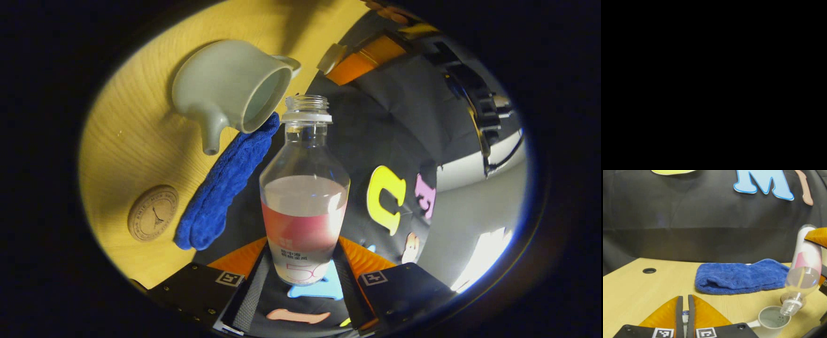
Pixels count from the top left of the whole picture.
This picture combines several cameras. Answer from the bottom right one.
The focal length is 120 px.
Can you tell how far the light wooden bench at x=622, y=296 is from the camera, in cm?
Roughly 22.0 centimeters.
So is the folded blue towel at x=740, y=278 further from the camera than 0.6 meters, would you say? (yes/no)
no
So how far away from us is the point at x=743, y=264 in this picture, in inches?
Maybe 18.8 inches.
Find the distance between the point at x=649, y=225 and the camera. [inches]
It's 19.6 inches away.
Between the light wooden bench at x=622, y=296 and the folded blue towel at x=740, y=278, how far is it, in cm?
They're about 36.0 centimeters apart.
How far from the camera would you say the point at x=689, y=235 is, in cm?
Maybe 53.2 centimeters.
